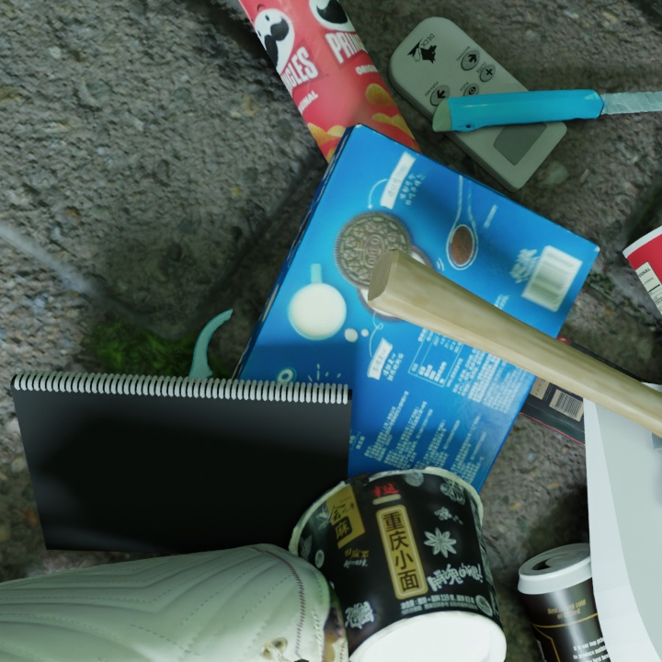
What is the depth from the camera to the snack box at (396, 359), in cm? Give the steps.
Edges: (491, 189), (349, 474)
True size across the line of sight: about 22.7 cm
Apparent size = sqrt((491 - 349)^2 + (474 - 189)^2) = 318 px
Focal length: about 840 px
Depth = focal length * true size / apparent size = 840 * 22.7 / 318 = 60.0 cm
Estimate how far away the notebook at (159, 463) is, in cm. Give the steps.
Edges: (25, 459), (347, 474)
True size across the line of sight: about 21.4 cm
Apparent size = sqrt((347 - 25)^2 + (474 - 459)^2) = 322 px
Depth = focal length * true size / apparent size = 840 * 21.4 / 322 = 55.8 cm
